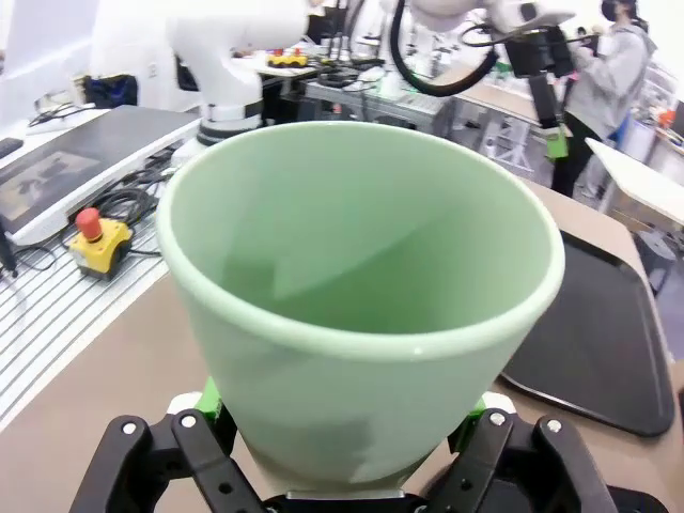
[request] Let me know the depth of the spot at (15, 321). [inches] Answer in JSON.
[reply] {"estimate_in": 16.9}
[request] Relative to the camera, is the spot at (535, 387) nearer than the green tumbler located at (358, 290)? Answer in JSON.
[reply] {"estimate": false}
[request] Find the distance between the spot at (622, 200) and the green tumbler located at (358, 290). [inches] Answer in JSON.
[reply] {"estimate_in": 53.8}
[request] Camera-wise, the spot at (508, 26) or the spot at (622, 200), which is closer? Answer in JSON.
[reply] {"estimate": "spot at (508, 26)"}
[request] Which of the two, the spot at (275, 383) or the spot at (590, 375), is further from the camera? Answer in JSON.
[reply] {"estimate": "spot at (590, 375)"}
[request] Between the spot at (185, 79) and the spot at (15, 321), what's the distance? [inches] Answer in JSON.
[reply] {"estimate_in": 85.5}
